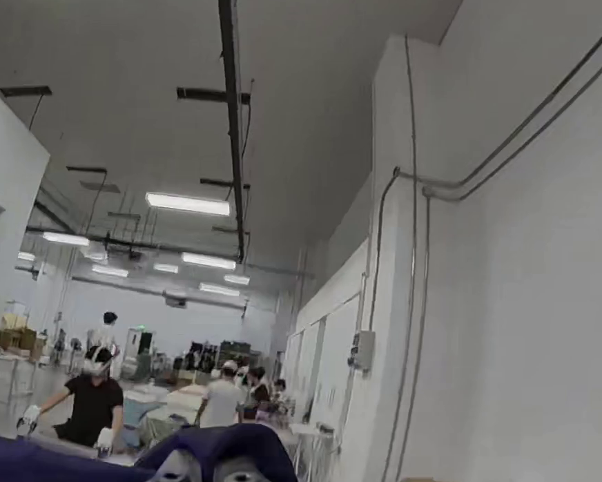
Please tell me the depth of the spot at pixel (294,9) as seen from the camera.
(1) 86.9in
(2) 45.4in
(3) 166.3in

3

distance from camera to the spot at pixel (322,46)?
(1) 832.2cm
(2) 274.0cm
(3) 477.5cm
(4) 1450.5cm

3

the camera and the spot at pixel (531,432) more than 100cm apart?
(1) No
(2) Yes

2

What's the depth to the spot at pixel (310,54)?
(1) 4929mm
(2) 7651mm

1

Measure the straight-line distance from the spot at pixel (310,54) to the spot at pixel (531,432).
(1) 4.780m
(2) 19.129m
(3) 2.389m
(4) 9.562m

1

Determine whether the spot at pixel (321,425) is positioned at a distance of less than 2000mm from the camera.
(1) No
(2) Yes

1

